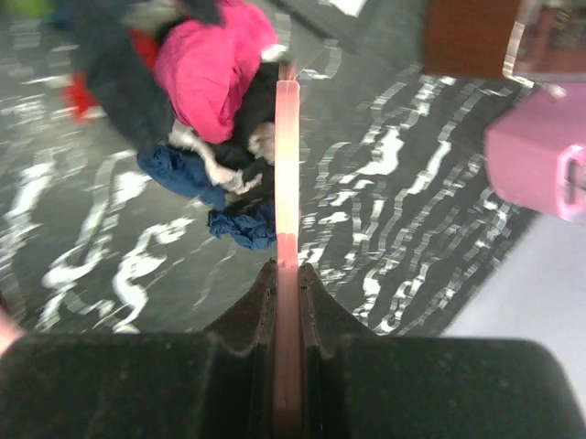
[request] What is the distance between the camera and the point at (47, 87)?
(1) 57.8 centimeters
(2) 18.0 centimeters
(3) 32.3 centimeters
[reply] 2
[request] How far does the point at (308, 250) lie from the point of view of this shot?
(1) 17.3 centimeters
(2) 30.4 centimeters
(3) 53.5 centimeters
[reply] 2
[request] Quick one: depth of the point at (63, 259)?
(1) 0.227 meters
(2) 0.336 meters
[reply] 1
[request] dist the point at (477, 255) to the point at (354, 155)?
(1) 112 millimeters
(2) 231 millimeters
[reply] 2
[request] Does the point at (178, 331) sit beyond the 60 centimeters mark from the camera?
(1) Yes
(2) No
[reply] 2
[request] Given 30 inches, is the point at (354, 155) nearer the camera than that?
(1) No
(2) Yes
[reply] 2
